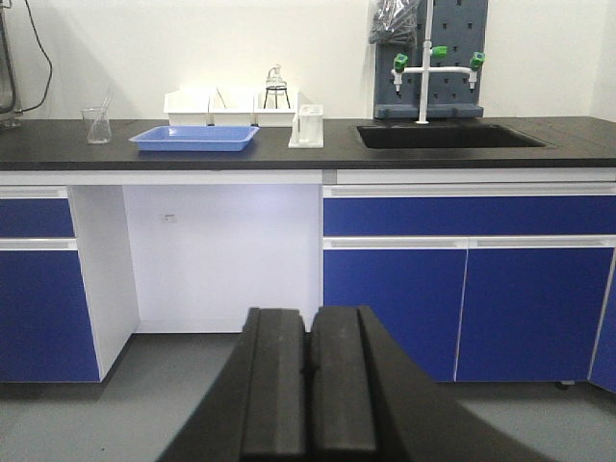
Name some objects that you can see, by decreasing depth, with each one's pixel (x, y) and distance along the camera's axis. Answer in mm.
- white plastic container: [235, 107], 1910 mm
- white plastic container: [184, 106], 1857 mm
- gray drying rack: [458, 25], 1762 mm
- black sink: [430, 136], 1713 mm
- clear plastic bag: [394, 21], 1707 mm
- white plastic container: [266, 113], 1692 mm
- blue plastic tray: [161, 138], 1489 mm
- blue cabinet: [46, 332], 1393 mm
- blue cabinet: [603, 368], 1382 mm
- white plastic container: [307, 130], 1360 mm
- blue cabinet: [528, 314], 1356 mm
- blue cabinet: [416, 294], 1338 mm

